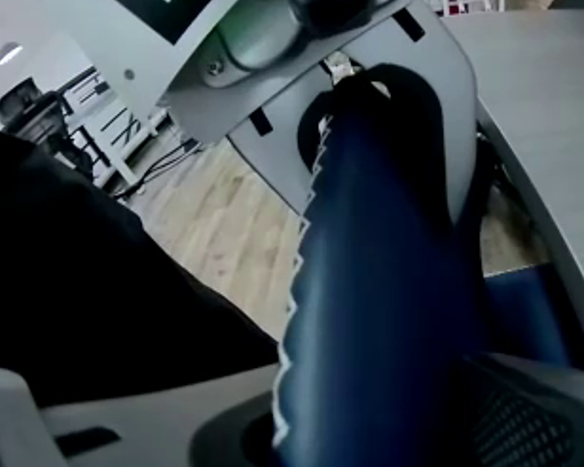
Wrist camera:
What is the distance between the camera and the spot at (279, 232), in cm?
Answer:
132.3
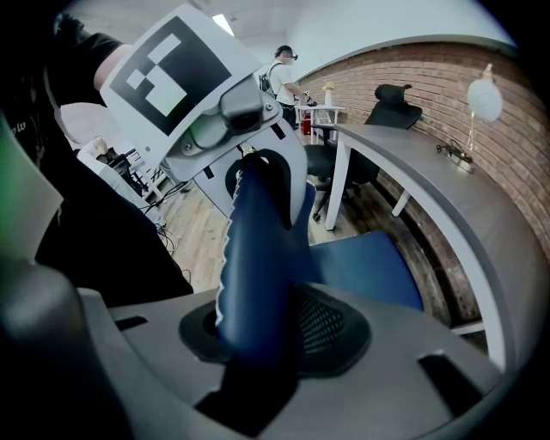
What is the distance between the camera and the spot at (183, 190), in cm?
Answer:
178.7
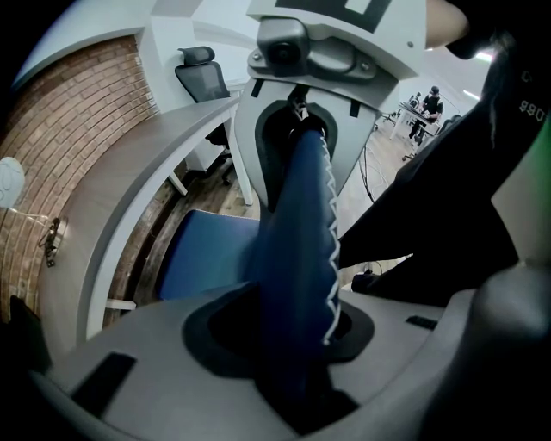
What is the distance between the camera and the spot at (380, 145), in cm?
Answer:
161.2
